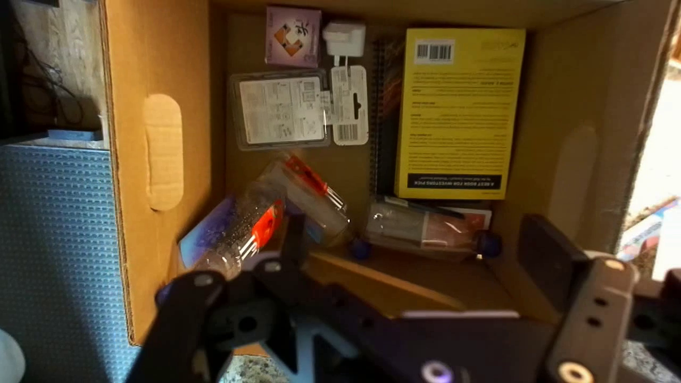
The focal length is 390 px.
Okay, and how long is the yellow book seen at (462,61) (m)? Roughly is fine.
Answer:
0.21 m
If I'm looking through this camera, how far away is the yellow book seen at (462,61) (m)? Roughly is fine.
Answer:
0.47 m
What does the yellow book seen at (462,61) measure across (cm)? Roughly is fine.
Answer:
14 cm
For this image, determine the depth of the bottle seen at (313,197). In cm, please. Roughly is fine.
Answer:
50 cm
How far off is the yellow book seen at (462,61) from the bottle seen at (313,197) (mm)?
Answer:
246 mm
